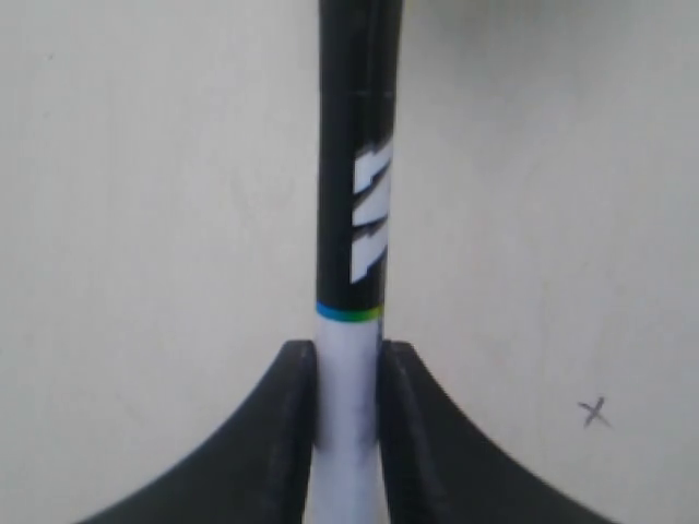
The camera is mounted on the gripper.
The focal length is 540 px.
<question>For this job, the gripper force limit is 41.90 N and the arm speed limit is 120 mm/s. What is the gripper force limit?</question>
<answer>41.90 N</answer>
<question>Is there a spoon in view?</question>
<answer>No, there isn't.</answer>
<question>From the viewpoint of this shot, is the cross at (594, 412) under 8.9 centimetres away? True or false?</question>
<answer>false</answer>
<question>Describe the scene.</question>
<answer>A slightly blurry close-up shows a black and white marker-like object running from the top edge to the bottom, between two dark gripper fingers. Behind it is a plain, pale surface with a small dark X drawn at the lower right.</answer>
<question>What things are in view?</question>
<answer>A marker, two gripper fingers, a drawn X and a pale surface.</answer>
